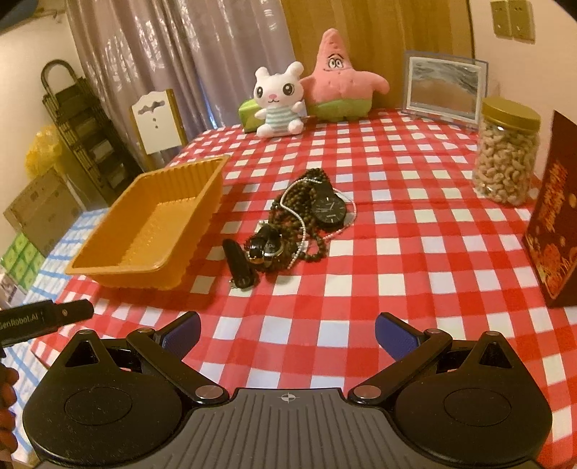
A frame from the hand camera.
Comparing how far the tray at (152, 231) and the red-checked table at (415, 231) are from the camera, the nearer is the red-checked table.
The estimated distance from the red-checked table at (415, 231) to the black watch at (328, 211) is 11 cm.
The distance between the lens and the nut jar at (505, 152) is 26 cm.
Between the black watch at (328, 211) and point (330, 353), the one that comes first in depth is point (330, 353).
